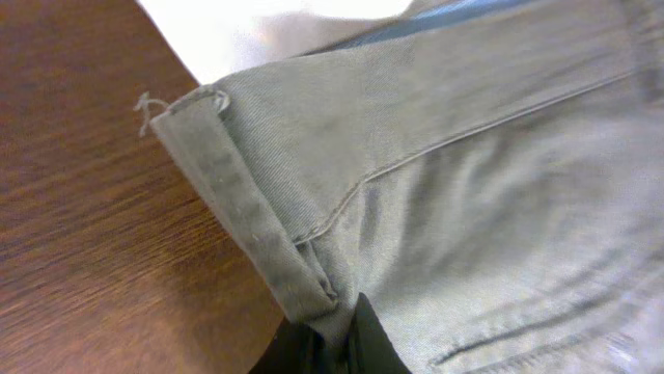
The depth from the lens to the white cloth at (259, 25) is 11.3 cm.
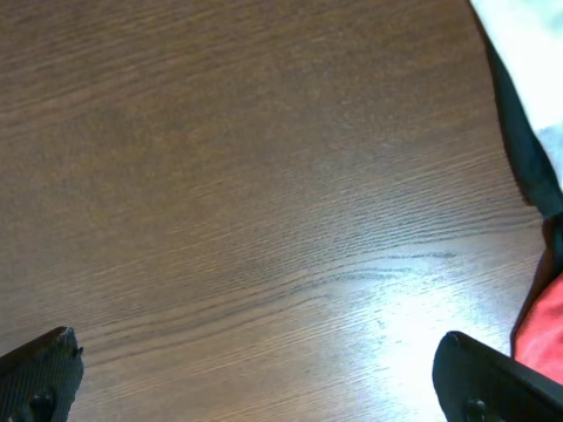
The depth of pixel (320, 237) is 26.8 cm.
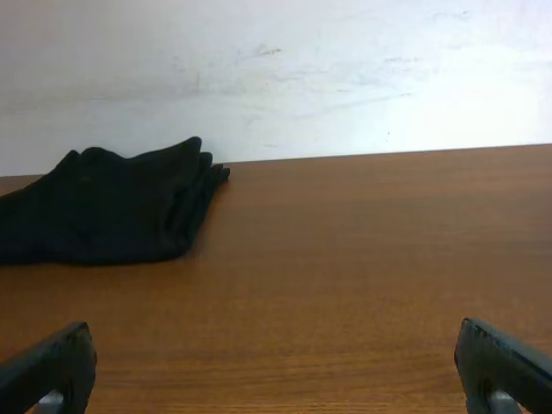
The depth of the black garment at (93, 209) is 47.0 cm.
